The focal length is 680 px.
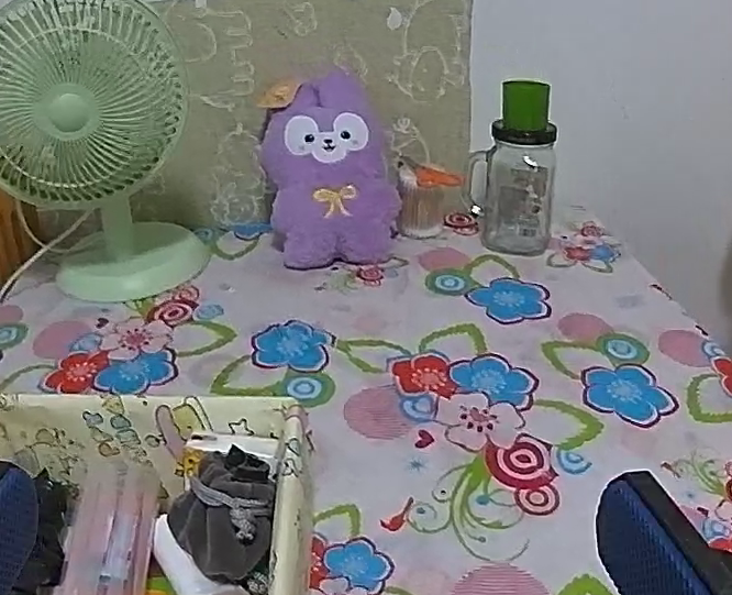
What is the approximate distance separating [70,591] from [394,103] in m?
0.662

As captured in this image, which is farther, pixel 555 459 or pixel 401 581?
pixel 555 459

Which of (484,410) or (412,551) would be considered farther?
(484,410)

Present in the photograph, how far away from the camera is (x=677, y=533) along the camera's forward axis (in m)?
0.088

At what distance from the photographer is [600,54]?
795 mm

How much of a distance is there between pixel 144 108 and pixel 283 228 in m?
0.212

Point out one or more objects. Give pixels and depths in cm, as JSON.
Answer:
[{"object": "grey pouch", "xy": [231, 513], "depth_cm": 30.0}, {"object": "patterned board", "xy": [416, 54], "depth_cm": 77.2}, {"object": "flowered table", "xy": [525, 495], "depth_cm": 42.5}, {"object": "green desk fan", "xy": [76, 132], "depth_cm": 53.4}, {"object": "purple plush toy", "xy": [329, 188], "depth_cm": 70.1}, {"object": "small jar", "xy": [421, 204], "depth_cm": 76.8}]

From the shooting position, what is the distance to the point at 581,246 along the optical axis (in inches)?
29.83

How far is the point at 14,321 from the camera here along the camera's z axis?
625 mm

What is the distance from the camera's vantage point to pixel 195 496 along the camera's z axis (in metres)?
0.313

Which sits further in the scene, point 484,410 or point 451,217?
point 451,217

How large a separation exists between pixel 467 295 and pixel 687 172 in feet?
1.520

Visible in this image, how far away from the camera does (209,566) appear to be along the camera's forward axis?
300 millimetres

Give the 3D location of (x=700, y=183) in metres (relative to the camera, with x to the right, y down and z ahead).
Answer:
(0.494, -0.162, 0.899)

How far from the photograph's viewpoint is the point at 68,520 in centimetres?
35.6

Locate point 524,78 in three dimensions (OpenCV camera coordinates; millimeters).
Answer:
(202, -270, 800)

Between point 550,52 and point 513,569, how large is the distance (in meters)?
0.640

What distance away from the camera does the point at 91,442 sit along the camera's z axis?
364 millimetres
